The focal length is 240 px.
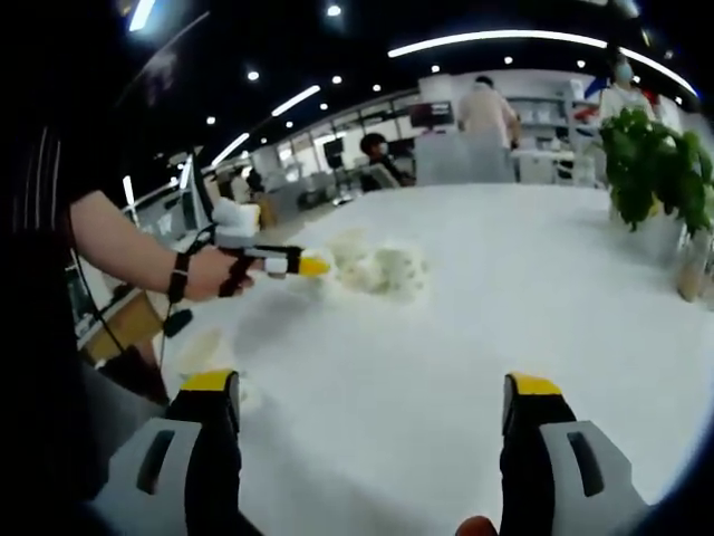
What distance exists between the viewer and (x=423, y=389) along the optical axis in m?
0.212

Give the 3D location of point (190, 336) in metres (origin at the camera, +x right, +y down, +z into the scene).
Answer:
(-0.389, 0.141, 0.394)

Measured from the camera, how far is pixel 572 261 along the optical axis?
0.304m

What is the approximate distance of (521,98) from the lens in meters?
2.943

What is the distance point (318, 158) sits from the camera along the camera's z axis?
18.341 feet

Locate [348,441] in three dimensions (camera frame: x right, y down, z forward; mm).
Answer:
(-19, 156, 176)

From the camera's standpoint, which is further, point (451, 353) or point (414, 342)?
point (414, 342)

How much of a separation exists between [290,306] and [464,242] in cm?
36.9

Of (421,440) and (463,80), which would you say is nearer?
(421,440)

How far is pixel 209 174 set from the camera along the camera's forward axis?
502.6cm

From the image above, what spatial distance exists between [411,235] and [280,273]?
0.354m

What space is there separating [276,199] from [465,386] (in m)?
5.491

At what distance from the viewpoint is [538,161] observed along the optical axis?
73.77 inches

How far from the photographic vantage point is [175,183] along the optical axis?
13.579 ft

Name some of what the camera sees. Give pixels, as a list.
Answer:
- plant [658,169]

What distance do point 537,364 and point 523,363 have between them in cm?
1.6

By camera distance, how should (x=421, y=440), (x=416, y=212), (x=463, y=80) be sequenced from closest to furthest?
(x=421, y=440), (x=416, y=212), (x=463, y=80)

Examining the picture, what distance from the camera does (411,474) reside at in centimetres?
13.7
